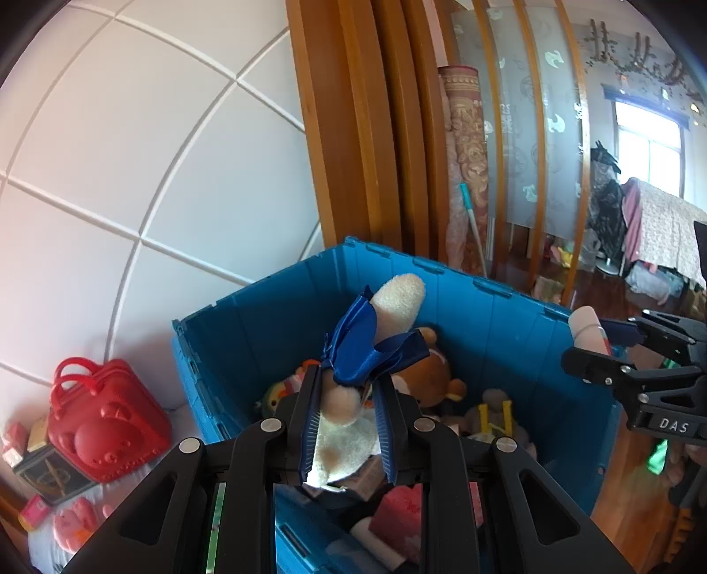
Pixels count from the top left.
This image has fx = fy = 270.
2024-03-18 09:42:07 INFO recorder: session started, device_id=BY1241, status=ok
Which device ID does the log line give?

The log line gives the device ID as BY1241.

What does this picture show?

A black gripper holds a white plush toy with a blue ribbon over a blue bin of toys, in a room with white panelled walls and wooden slats.

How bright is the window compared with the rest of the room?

Much brighter, nearly white

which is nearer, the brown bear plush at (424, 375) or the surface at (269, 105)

the brown bear plush at (424, 375)

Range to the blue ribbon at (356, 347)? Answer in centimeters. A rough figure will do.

The blue ribbon at (356, 347) sits about 10 cm away.

